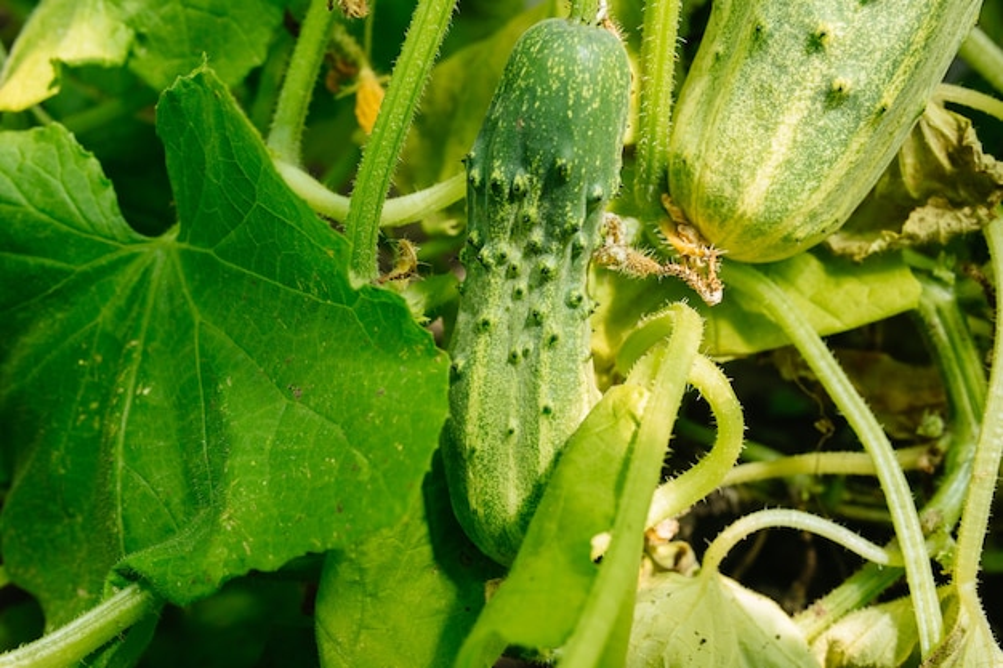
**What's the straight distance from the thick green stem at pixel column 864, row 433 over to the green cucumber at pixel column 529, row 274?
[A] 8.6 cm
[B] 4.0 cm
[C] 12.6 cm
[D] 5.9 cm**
[A] 8.6 cm

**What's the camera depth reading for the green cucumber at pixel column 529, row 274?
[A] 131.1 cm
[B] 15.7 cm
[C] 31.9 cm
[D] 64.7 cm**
[C] 31.9 cm

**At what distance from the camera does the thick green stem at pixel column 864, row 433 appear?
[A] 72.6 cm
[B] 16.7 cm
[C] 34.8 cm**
[C] 34.8 cm

